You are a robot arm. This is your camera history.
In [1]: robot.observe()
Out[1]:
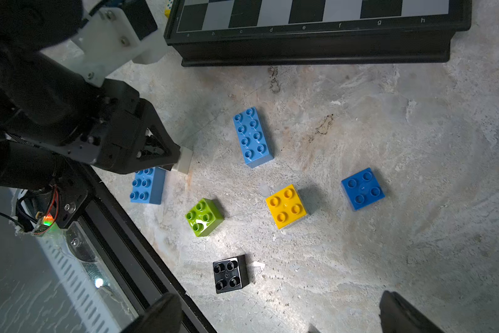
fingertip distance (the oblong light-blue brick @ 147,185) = 24.8 centimetres.
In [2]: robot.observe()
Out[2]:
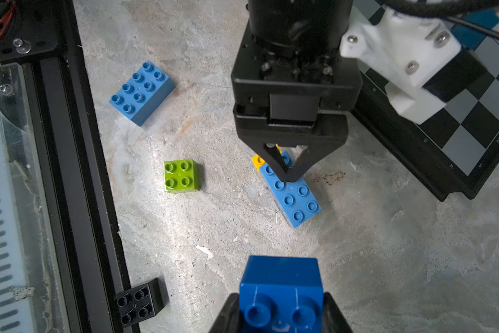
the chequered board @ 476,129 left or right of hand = Right.
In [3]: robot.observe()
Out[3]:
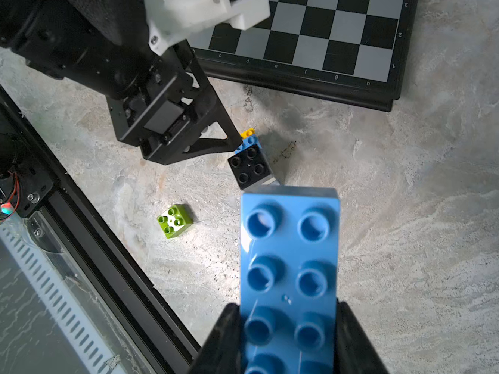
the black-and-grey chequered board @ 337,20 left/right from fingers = Right 6.6 centimetres.
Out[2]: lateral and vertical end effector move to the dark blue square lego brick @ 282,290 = Right 0.1 centimetres, up 2.1 centimetres.
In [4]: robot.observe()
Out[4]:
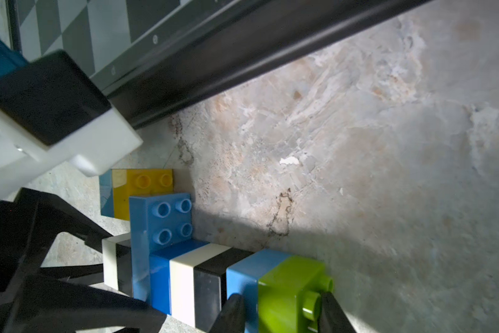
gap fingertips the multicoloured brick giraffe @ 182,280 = 5.2 centimetres.
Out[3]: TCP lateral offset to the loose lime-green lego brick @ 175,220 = Left 14.6 centimetres.
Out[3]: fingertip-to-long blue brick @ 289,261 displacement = Right 0.2 centimetres, up 2.7 centimetres, back 0.2 centimetres.
